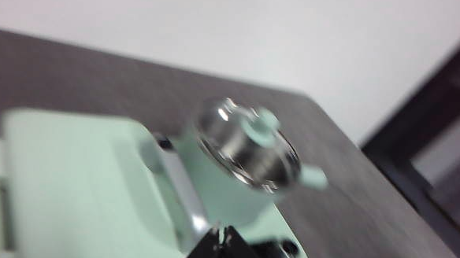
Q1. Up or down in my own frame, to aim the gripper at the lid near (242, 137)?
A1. down

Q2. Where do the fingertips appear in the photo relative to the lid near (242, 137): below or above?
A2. below

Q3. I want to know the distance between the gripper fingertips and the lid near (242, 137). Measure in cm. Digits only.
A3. 32.0

